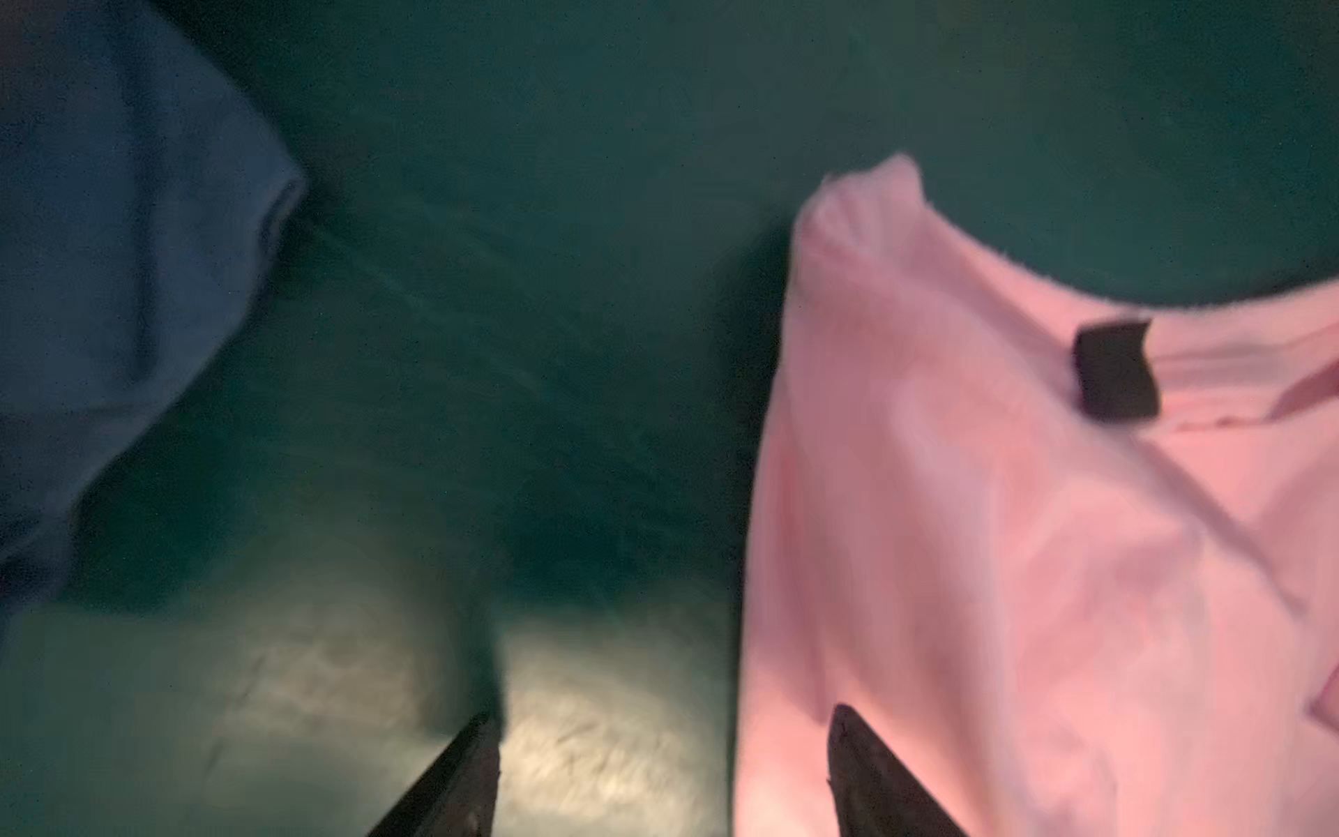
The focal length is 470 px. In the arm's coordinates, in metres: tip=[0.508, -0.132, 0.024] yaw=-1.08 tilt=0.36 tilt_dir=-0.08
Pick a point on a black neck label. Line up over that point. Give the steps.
Black neck label: pixel (1116, 370)
Spot straight below the gripper: (651, 667)
Error right in the image ≈ 0.113 m
Error up in the image ≈ 0.061 m
Image right, in the arm's axes = (cos(yaw), sin(yaw)) = (cos(-1.08), sin(-1.08)) = (0.471, -0.882)
Image up, in the arm's axes = (-sin(yaw), cos(yaw)) = (0.882, 0.471)
Move = error right × image right + error up × image up = 0.113 × (0.471, -0.882) + 0.061 × (0.882, 0.471) = (0.107, -0.071) m
Target = tip + move = (0.508, -0.132) + (0.107, -0.071) = (0.615, -0.203) m
Distance to move = √(0.107² + (-0.071)²) = 0.128 m
Lined up before moving (within 0.02 m)? 0.128 ≥ 0.02, so no
